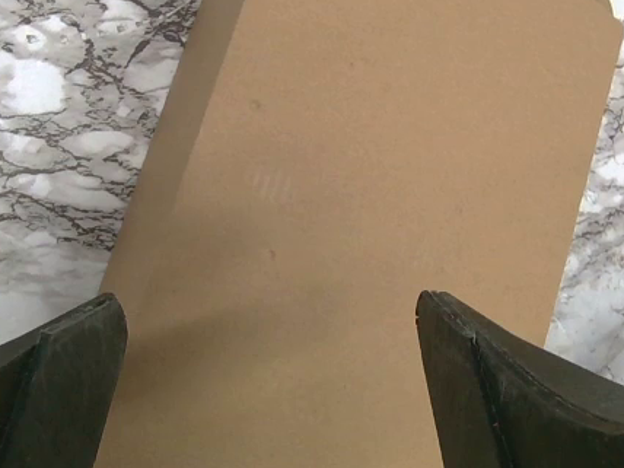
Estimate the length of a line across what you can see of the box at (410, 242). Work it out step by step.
Real size: about 18.8 cm
Edges: (141, 172), (558, 281)
Size in the image = sqrt((558 - 141)^2 + (281 - 172)^2) = 431 px
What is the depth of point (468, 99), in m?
0.23
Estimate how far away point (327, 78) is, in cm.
20.0
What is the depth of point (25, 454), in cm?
9.4
